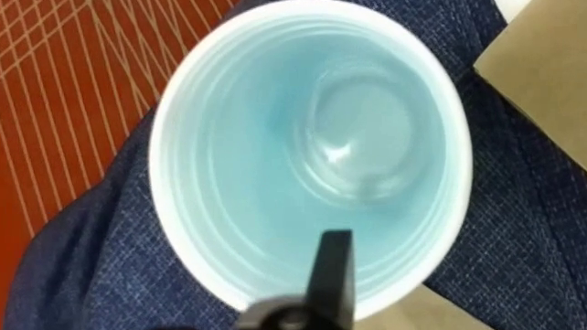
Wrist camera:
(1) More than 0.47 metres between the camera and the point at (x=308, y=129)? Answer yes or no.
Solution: No.
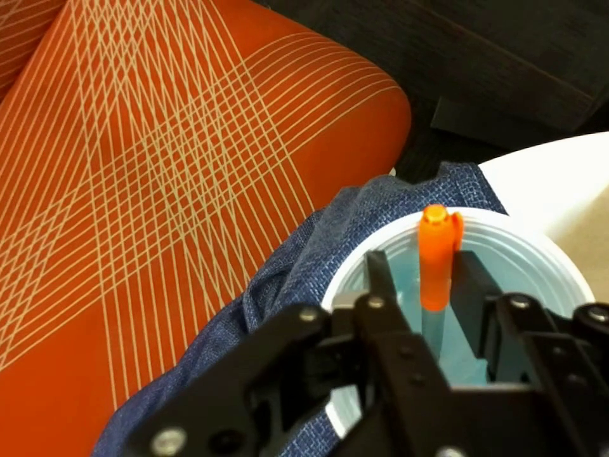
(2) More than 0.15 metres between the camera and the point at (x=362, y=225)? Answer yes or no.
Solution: Yes.
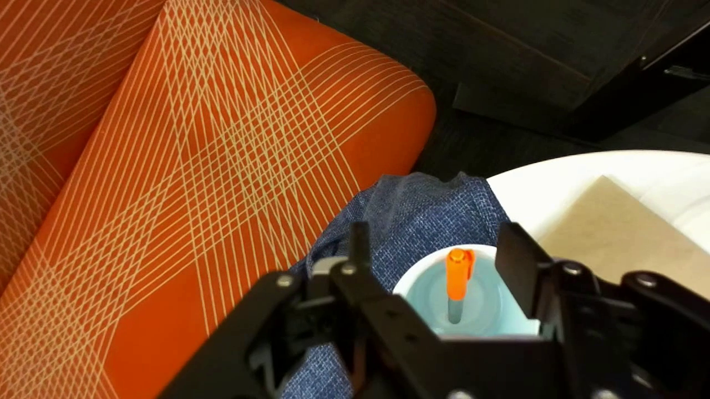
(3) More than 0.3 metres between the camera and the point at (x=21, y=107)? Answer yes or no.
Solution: Yes.
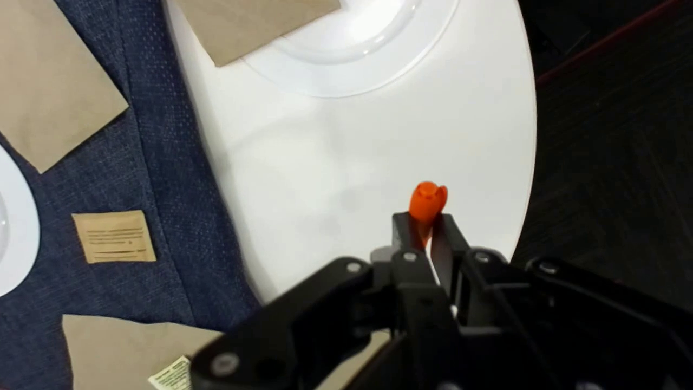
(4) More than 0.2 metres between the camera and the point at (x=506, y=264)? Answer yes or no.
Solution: No.
